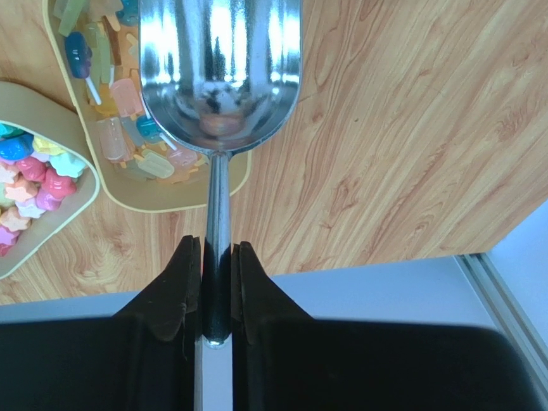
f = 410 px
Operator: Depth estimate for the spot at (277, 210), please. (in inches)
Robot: 16.3 in
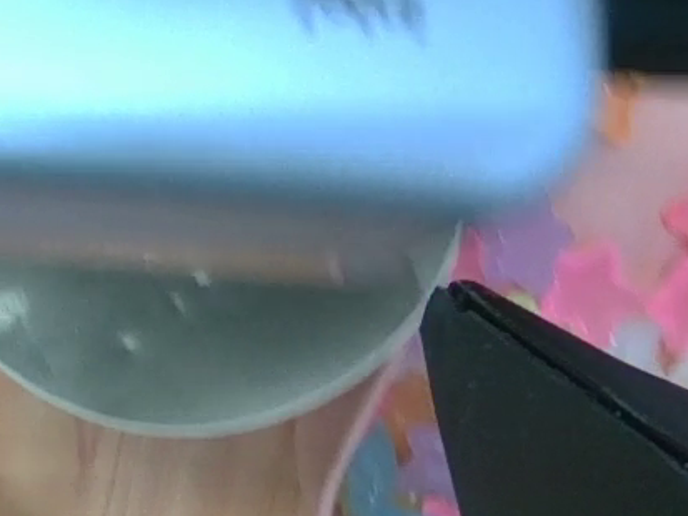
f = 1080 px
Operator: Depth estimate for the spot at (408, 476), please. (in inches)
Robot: 9.4 in
